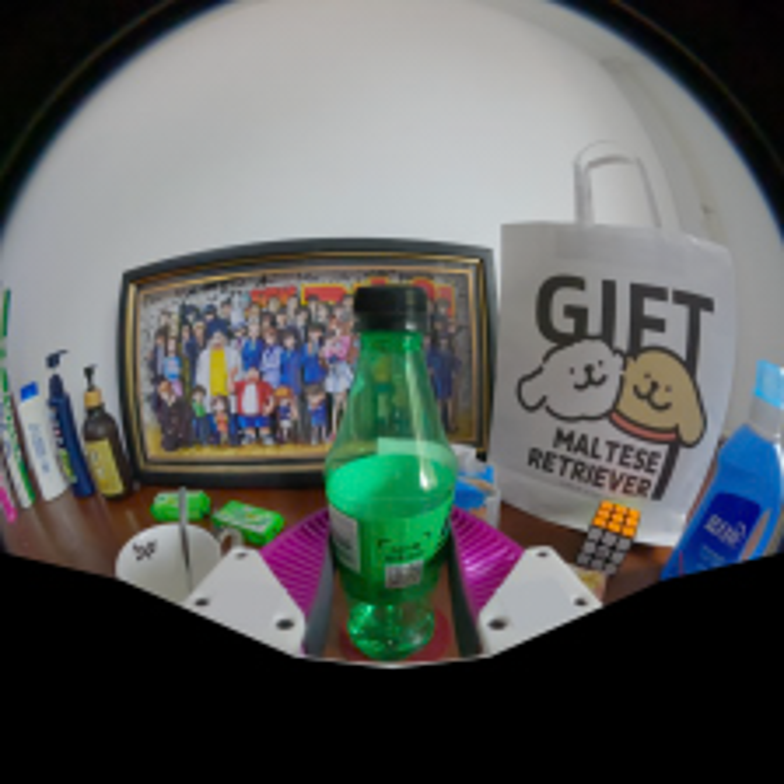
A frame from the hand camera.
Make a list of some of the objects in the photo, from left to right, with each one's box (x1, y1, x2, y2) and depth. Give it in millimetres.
1. framed group picture: [119, 238, 497, 486], 393 mm
2. green snack packet: [150, 490, 210, 522], 318 mm
3. green snack packet: [214, 500, 284, 546], 294 mm
4. rubik's cube: [578, 500, 640, 574], 213 mm

